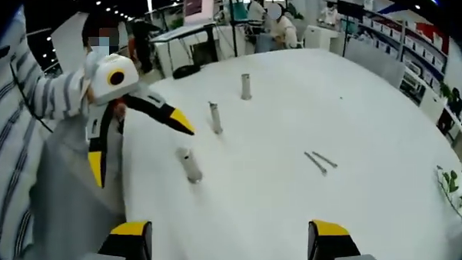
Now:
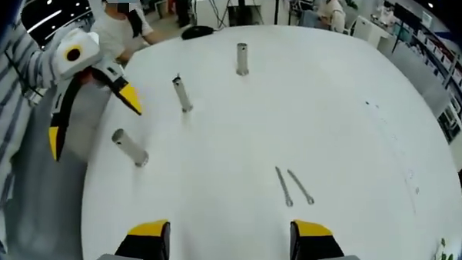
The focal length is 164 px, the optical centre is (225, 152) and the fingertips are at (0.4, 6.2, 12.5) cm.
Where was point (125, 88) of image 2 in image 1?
[174, 113]
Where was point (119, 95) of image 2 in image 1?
[168, 119]
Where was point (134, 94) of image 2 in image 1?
[183, 117]
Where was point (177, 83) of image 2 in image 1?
[214, 108]
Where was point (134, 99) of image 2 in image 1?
[186, 122]
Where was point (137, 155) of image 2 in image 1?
[193, 170]
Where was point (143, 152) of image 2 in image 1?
[197, 168]
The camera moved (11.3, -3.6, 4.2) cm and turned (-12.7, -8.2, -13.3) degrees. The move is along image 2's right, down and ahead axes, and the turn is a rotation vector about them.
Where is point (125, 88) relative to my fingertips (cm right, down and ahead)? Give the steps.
In image 1: (174, 113)
Lens distortion: too large to triangulate
Depth by eye ~ 19.1 cm
Right of the camera ~ -14.3 cm
Down from the camera ~ -9.1 cm
From the fingertips = (right, down, depth) - fingertips = (-14.3, -9.1, 19.1) - (0.4, 6.2, 12.5) = (-14.7, -15.3, 6.6) cm
If I closed now, would that point be between the fingertips? no
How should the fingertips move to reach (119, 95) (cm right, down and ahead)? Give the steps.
In image 1: (168, 119)
Lens distortion: too large to triangulate
Depth by eye ~ 18.8 cm
Right of the camera ~ -15.1 cm
Down from the camera ~ -8.2 cm
From the fingertips = (right, down, depth) - fingertips = (-15.1, -8.2, 18.8) - (0.4, 6.2, 12.5) = (-15.5, -14.4, 6.3) cm
If I closed now, would that point be between the fingertips? no
